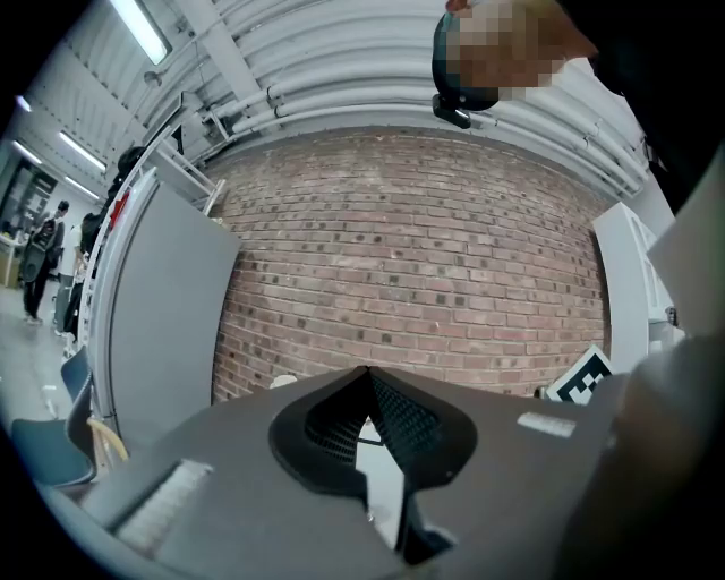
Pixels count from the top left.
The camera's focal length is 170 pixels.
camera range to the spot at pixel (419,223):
71.9 centimetres
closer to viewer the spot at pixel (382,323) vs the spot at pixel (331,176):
The spot at pixel (382,323)
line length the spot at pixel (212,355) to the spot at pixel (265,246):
60.2 centimetres
